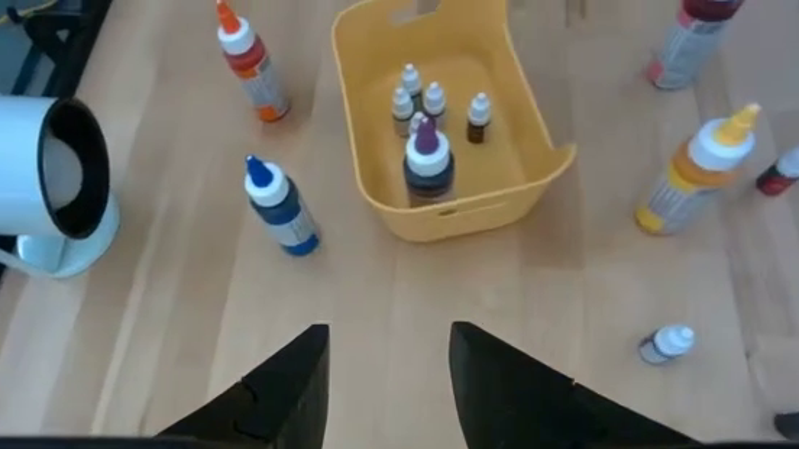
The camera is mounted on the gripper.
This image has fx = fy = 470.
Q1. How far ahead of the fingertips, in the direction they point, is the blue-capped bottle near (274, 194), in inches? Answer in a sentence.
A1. The along-axis distance from the fingertips to the blue-capped bottle near (274, 194) works out to 8.5 inches.

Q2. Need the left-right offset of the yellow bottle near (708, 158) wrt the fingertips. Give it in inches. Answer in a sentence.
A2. The left/right displacement of the yellow bottle near (708, 158) relative to the tool tip is 7.8 inches right.

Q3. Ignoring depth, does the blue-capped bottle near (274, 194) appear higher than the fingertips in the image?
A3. Yes.

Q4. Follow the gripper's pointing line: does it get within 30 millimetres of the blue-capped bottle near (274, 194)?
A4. No.

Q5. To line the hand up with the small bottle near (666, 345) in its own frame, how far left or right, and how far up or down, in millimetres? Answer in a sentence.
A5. The sideways and vertical offset from the gripper's axis to the small bottle near (666, 345) is 187 millimetres right and 90 millimetres down.

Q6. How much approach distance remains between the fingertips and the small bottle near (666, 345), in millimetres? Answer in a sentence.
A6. The forward offset of the small bottle near (666, 345) from the gripper's fingertips along the gripper's axis is 158 millimetres.

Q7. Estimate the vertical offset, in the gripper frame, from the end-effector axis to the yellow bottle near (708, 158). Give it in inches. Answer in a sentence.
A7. The TCP, moving up or down in the tool frame to center on the yellow bottle near (708, 158), needs to go 0.9 inches up.

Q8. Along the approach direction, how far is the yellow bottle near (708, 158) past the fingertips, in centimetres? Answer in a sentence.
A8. The approach depth from the fingertips to the yellow bottle near (708, 158) is about 17.9 centimetres.

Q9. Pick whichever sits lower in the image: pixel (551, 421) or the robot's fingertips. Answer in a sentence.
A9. In the image, pixel (551, 421) appears lower than the robot's fingertips.

